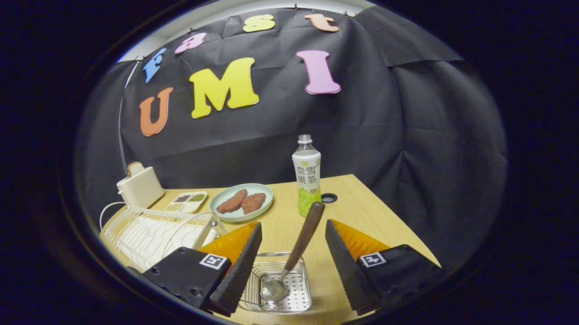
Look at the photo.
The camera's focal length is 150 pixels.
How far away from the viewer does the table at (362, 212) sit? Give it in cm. It's roughly 34.1 cm from the lens.
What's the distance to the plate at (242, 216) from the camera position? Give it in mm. Approximately 328 mm.
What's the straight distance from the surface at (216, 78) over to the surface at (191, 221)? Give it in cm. Looks like 67.6 cm.
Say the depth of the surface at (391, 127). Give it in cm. About 55.7 cm from the camera.
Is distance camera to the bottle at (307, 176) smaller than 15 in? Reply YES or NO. YES.
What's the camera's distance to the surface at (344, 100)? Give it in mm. The surface at (344, 100) sits about 540 mm away.
